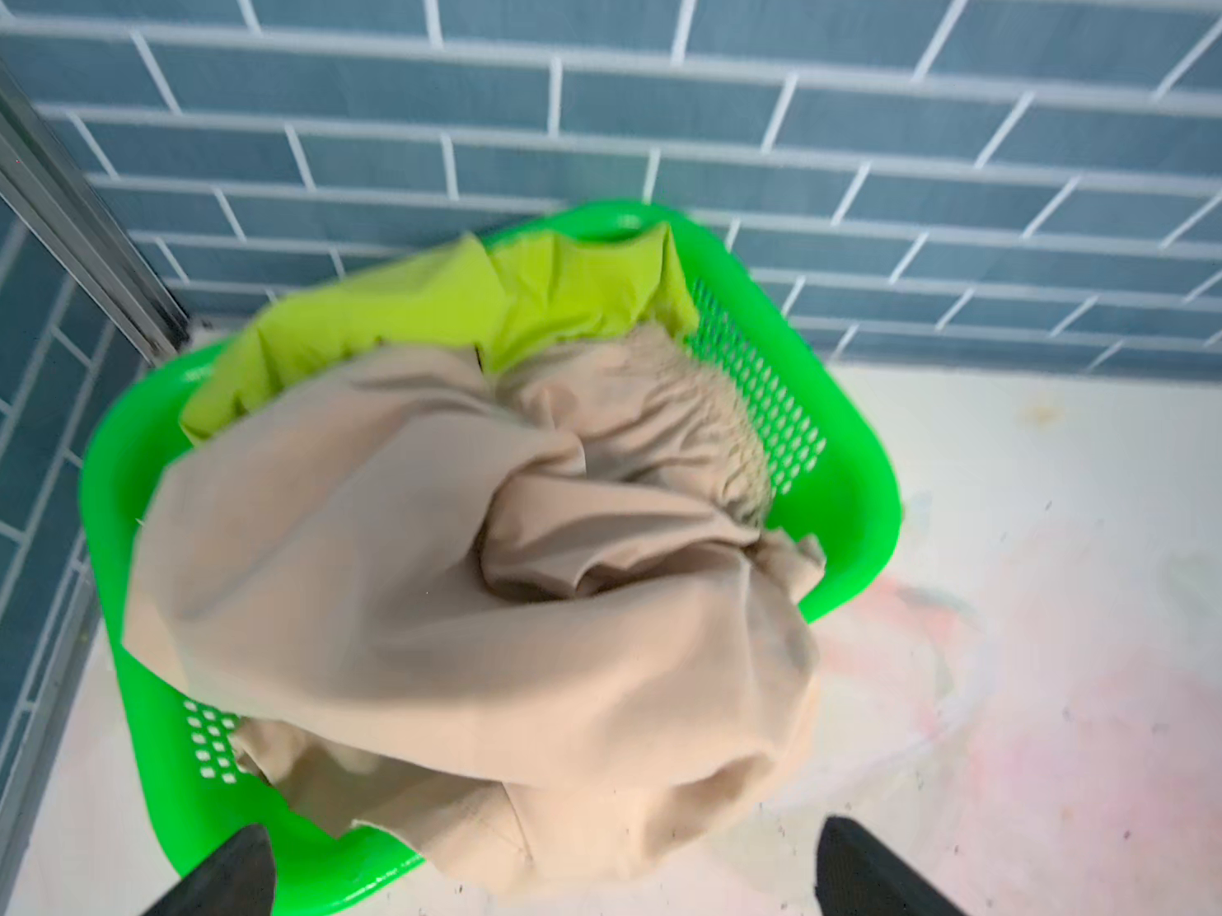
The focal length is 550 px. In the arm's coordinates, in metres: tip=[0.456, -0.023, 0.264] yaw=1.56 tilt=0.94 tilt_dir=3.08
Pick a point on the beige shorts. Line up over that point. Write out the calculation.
Beige shorts: at (457, 626)
Spot straight below the gripper: (516, 833)
Offset right in the image ≈ -0.026 m
Offset up in the image ≈ 0.067 m
Image right, in the arm's axes = (cos(yaw), sin(yaw)) = (cos(1.56), sin(1.56)) = (0.011, 1.000)
Image up, in the arm's axes = (-sin(yaw), cos(yaw)) = (-1.000, 0.011)
Move = offset right × image right + offset up × image up = -0.026 × (0.011, 1.000) + 0.067 × (-1.000, 0.011) = (-0.067, -0.025) m
New position = tip + move = (0.456, -0.023) + (-0.067, -0.025) = (0.389, -0.048) m
Distance to move = √((-0.067)² + (-0.025)²) = 0.072 m
Lined up to begin with (within 0.02 m)? 0.072 ≥ 0.02, so no
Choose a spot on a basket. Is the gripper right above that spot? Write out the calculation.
Basket: at (861, 515)
Spot straight below the gripper: (516, 833)
Offset right in the image ≈ 0.177 m
Offset up in the image ≈ 0.133 m
Image right, in the arm's axes = (cos(yaw), sin(yaw)) = (cos(1.56), sin(1.56)) = (0.011, 1.000)
Image up, in the arm's axes = (-sin(yaw), cos(yaw)) = (-1.000, 0.011)
Move = offset right × image right + offset up × image up = 0.177 × (0.011, 1.000) + 0.133 × (-1.000, 0.011) = (-0.131, 0.178) m
New position = tip + move = (0.456, -0.023) + (-0.131, 0.178) = (0.325, 0.155) m
Distance to move = √((-0.131)² + 0.178²) = 0.221 m
Lined up (within 0.02 m)? 0.221 ≥ 0.02, so no
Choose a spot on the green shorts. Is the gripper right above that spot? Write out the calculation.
Green shorts: at (457, 301)
Spot straight below the gripper: (516, 833)
Offset right in the image ≈ -0.038 m
Offset up in the image ≈ 0.249 m
Image right, in the arm's axes = (cos(yaw), sin(yaw)) = (cos(1.56), sin(1.56)) = (0.011, 1.000)
Image up, in the arm's axes = (-sin(yaw), cos(yaw)) = (-1.000, 0.011)
Move = offset right × image right + offset up × image up = -0.038 × (0.011, 1.000) + 0.249 × (-1.000, 0.011) = (-0.249, -0.035) m
New position = tip + move = (0.456, -0.023) + (-0.249, -0.035) = (0.207, -0.058) m
Distance to move = √((-0.249)² + (-0.035)²) = 0.251 m
Lined up (within 0.02 m)? 0.251 ≥ 0.02, so no
